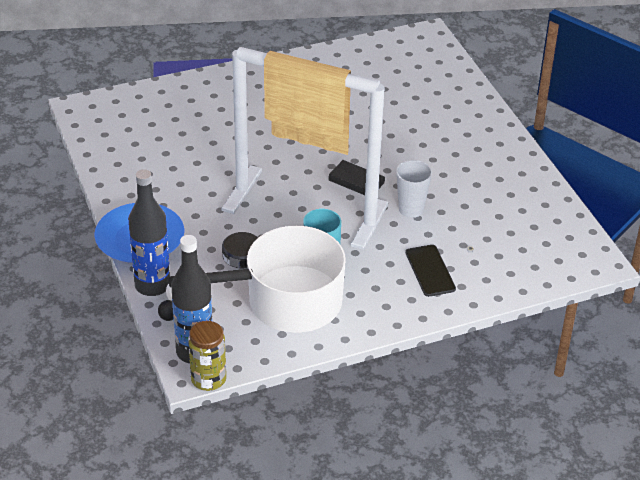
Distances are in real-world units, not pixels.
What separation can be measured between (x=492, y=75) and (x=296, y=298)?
2436 millimetres

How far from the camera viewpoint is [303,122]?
3038mm

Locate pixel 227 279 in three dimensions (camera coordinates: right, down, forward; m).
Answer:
(-0.185, 0.079, 2.892)

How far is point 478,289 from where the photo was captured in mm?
3047

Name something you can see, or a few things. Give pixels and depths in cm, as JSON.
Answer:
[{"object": "phone", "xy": [430, 270], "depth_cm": 307.5}, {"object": "box", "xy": [351, 177], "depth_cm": 327.5}]

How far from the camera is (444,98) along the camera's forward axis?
11.584 feet

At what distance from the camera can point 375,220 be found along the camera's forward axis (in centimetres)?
316.6

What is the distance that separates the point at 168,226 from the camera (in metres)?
3.16

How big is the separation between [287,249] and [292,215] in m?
0.17

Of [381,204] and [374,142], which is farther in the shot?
[381,204]

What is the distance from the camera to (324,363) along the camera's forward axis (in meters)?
2.89

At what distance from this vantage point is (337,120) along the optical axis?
3.00m

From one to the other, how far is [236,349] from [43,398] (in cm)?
124.5

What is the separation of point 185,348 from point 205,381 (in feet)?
0.29

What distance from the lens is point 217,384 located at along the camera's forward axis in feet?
9.24

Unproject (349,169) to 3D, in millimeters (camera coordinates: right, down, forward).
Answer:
(67, -161, 3295)

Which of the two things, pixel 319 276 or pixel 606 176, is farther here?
pixel 606 176

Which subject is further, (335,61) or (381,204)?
(335,61)
